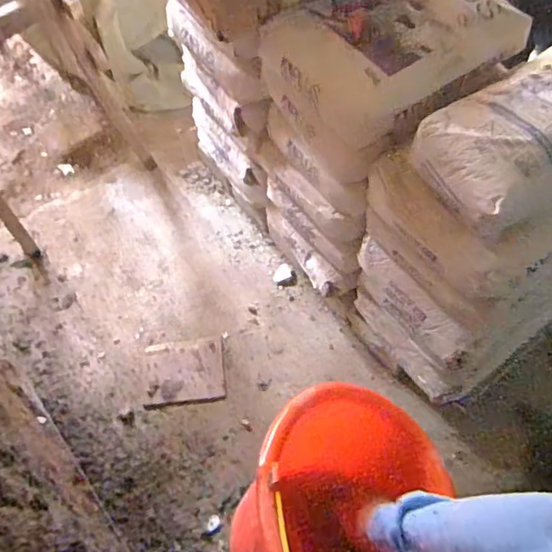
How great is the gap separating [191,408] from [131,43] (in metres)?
1.413

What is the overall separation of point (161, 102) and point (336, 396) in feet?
6.111

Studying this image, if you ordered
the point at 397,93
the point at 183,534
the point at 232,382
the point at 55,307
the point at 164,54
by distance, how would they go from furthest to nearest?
the point at 164,54 > the point at 55,307 > the point at 232,382 > the point at 183,534 > the point at 397,93

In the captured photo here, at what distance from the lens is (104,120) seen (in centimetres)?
212.9

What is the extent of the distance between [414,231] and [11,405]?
1.100 meters

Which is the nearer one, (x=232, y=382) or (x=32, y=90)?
(x=232, y=382)

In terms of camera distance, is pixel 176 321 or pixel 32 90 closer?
pixel 176 321

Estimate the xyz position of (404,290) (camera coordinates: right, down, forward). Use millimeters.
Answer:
(308, 32, 1207)

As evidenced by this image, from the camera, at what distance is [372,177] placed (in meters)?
1.097

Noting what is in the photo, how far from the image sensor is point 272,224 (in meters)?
1.651

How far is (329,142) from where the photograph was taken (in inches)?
44.57

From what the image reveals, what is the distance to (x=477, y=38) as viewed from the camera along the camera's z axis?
1131 millimetres

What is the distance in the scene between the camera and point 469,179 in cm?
90.9

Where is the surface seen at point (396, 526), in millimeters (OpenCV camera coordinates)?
(136, 273, 579)

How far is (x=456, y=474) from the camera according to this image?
1.399 metres

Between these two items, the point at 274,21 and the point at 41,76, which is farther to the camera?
the point at 41,76

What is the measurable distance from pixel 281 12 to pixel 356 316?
817 millimetres

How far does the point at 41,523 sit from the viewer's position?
101.5 cm

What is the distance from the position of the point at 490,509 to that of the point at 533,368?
3.386 feet

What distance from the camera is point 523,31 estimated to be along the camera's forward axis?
1.150 m

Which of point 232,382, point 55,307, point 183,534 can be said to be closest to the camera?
point 183,534

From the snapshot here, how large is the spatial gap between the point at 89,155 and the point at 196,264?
0.680 meters

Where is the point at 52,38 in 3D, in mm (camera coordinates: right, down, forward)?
(-608, -670, 1550)
